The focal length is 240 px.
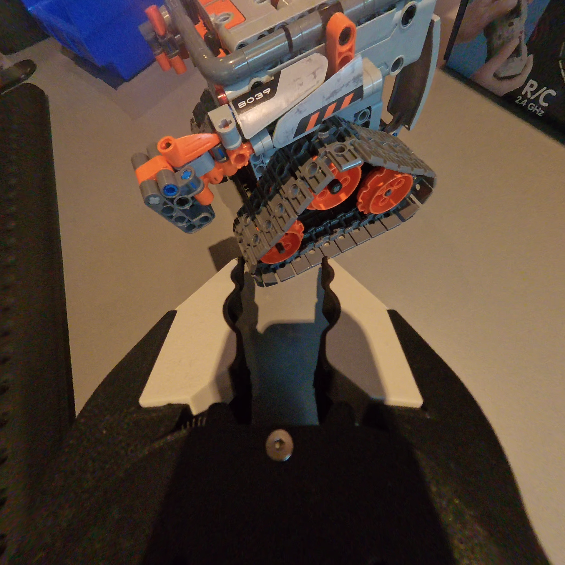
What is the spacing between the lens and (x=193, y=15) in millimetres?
109

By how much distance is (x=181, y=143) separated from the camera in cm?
9.1

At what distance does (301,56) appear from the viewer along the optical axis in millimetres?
88

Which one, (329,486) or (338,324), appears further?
(338,324)

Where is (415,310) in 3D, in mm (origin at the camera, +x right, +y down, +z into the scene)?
(85, 18, 150)

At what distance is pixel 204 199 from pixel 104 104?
349 mm

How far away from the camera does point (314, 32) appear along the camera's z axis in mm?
84

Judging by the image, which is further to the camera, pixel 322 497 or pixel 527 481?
pixel 527 481

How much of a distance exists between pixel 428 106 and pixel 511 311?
18.4cm

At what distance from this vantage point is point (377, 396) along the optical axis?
63 millimetres

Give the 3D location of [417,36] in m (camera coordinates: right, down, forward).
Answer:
(0.056, -0.103, 0.099)

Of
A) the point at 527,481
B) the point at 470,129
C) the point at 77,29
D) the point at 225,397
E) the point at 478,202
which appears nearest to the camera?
the point at 225,397

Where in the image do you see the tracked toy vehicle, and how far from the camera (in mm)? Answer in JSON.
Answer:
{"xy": [305, 171], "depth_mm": 112}

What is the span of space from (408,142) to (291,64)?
155 millimetres

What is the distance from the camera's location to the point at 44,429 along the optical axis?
6.11 inches

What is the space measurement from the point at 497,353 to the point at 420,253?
0.071m

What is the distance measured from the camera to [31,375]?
168 millimetres

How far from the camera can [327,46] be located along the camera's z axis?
86 millimetres
